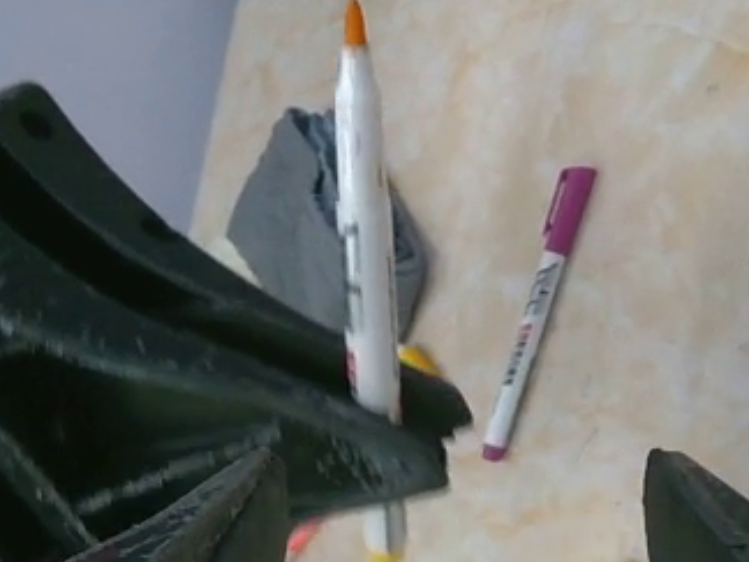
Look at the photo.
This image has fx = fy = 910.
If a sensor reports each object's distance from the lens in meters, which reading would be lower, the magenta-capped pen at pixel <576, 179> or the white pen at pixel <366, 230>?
the white pen
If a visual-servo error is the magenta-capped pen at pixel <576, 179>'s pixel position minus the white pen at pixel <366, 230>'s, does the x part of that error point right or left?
right
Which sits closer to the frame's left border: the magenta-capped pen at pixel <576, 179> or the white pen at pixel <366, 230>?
the white pen
